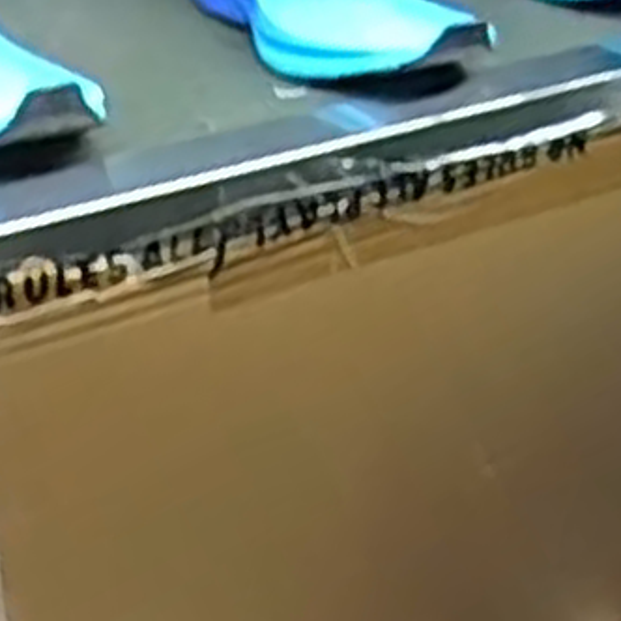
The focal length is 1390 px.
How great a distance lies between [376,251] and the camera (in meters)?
0.627

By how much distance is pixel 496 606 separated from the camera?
0.823 metres

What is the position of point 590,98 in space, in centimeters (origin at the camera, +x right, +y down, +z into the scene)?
(13.3, -10.2, 69.5)

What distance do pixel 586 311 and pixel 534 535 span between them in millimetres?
135

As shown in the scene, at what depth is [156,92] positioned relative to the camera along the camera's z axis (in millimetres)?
664

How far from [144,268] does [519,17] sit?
370mm

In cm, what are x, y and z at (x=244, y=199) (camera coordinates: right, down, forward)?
(-2.8, -4.5, 57.3)

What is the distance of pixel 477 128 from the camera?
646 millimetres

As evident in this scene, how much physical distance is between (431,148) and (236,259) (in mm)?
110

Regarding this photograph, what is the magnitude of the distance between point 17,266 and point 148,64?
0.691 feet

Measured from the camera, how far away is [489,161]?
25.87 inches

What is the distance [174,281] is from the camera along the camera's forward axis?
565 millimetres

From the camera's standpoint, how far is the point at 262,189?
578 millimetres

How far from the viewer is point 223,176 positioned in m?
0.564

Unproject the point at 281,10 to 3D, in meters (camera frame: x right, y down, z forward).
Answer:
(-0.016, -0.153, 0.720)

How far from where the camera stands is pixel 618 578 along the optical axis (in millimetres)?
882
